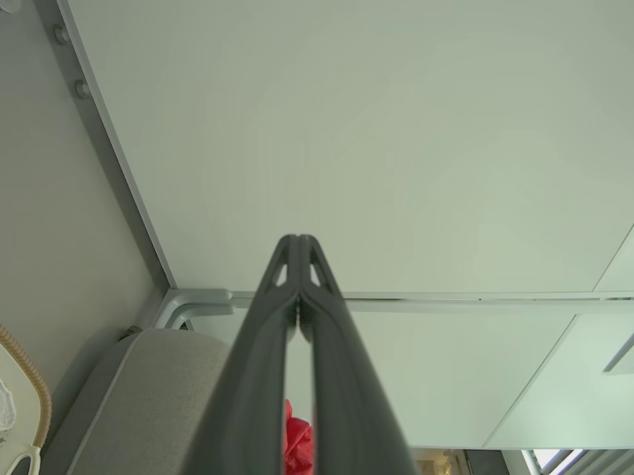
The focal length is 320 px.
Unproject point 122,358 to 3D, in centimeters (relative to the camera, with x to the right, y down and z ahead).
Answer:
(-43.4, 27.1, 67.0)

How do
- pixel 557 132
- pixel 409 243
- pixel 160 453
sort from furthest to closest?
pixel 409 243
pixel 557 132
pixel 160 453

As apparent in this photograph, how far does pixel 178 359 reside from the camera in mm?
662

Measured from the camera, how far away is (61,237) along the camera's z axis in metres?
0.62

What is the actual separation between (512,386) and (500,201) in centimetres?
73.1

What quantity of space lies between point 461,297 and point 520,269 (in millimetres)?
157

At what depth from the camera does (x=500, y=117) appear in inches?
25.26

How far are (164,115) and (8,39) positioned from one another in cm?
29.4

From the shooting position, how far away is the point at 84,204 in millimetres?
698

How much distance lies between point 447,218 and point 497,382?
2.264 ft

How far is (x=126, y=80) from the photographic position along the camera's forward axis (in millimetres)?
606

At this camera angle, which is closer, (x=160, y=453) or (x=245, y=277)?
(x=160, y=453)

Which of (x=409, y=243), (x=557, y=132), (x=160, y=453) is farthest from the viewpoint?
(x=409, y=243)

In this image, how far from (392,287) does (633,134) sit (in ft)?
1.91

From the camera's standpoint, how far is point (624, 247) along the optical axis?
2.554 ft

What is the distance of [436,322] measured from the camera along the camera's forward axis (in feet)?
3.08

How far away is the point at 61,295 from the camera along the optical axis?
1.986 feet

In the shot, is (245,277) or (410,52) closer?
(410,52)

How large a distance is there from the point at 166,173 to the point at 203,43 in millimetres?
286

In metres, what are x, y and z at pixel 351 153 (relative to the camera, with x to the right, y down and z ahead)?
(0.073, -0.179, 0.702)

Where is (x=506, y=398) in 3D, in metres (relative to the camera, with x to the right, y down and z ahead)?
(0.665, 0.565, 1.143)

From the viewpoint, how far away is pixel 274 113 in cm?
65.6
